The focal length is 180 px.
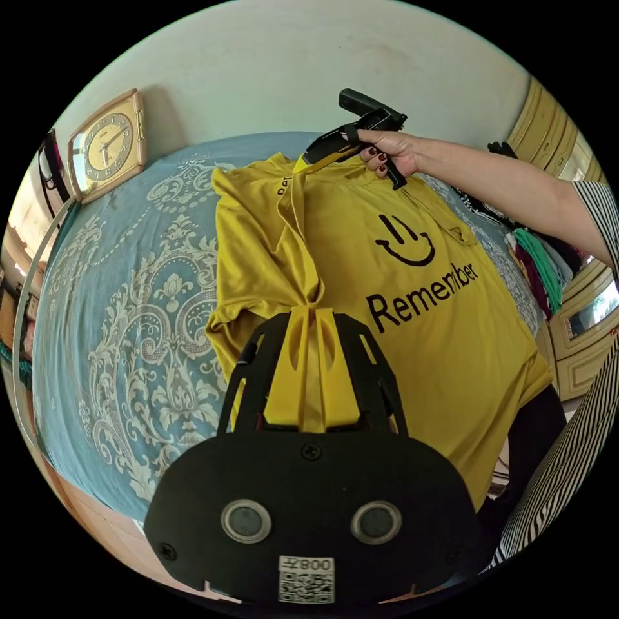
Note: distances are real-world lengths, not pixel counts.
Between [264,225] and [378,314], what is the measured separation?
0.270 metres

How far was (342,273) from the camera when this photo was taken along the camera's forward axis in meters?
0.307

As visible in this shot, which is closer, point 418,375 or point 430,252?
point 418,375

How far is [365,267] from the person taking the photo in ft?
1.049

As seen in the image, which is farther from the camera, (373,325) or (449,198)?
(449,198)

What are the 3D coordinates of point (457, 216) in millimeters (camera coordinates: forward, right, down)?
(488, 555, -376)

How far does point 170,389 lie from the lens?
20.3 cm

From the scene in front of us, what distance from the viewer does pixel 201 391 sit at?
212 mm

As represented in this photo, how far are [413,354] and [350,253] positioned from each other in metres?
0.214

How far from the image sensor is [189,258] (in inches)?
11.39

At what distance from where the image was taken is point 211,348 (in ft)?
0.779

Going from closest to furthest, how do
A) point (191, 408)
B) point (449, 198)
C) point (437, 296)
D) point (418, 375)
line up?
point (191, 408), point (418, 375), point (437, 296), point (449, 198)

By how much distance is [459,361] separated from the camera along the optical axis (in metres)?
0.272

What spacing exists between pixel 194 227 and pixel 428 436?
1.961 feet

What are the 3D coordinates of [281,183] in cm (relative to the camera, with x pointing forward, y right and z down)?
(37.6, -7.4, -32.7)

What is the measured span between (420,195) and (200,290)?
705 millimetres

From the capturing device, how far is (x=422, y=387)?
247mm

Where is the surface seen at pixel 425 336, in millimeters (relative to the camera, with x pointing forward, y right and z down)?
(282, 202, 36)

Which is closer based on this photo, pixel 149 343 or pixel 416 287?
pixel 149 343

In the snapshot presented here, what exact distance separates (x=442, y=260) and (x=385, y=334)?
28.0 cm

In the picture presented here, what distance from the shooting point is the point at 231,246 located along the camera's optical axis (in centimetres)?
28.2

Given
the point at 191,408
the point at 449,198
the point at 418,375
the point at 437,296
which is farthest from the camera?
the point at 449,198

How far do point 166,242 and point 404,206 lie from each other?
2.029 feet
